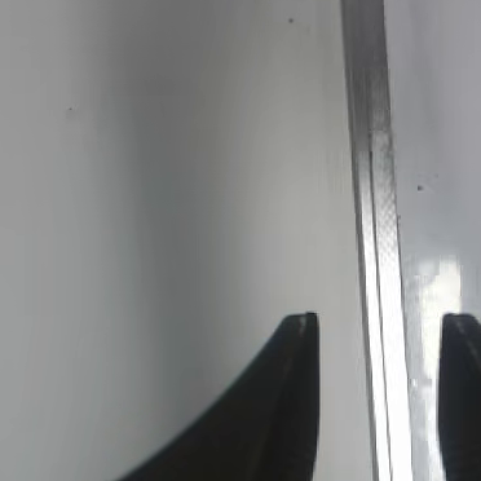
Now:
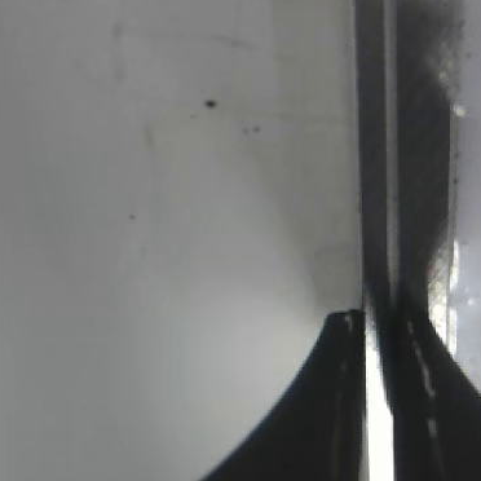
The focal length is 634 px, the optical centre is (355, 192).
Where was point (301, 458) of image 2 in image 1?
on the gripper
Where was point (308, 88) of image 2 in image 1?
[326, 11]
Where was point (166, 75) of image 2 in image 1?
[274, 8]
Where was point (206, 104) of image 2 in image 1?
[288, 19]
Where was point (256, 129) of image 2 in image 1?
[307, 29]
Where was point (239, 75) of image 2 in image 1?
[301, 7]
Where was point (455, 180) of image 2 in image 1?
[384, 47]
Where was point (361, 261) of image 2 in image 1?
[348, 85]
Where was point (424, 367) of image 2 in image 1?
on the gripper
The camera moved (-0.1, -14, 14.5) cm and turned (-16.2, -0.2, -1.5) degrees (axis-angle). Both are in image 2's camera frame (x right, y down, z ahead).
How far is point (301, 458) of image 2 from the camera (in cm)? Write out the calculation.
In image 1: it moves with the camera, so can't triangulate
Estimated depth ≈ 7.3 cm
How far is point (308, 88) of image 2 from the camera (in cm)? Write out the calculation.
In image 1: (326, 11)
Lens distortion: small
Without the rotation = (326, 11) rotated by (16.2, 0.2, 1.5) degrees = (332, -207)
Parallax in y = -207 − 88 = -295 px
Pixels from centre = -207 − 192 = -399 px
Depth = (focal length × move down − pixels from centre × move ahead) / parallax = (634 × (-14) − (-399) × 14.5) / (-295) = (-8876 − (-5785.5)) / (-295) = -3090.5 / (-295) = 10.5 cm
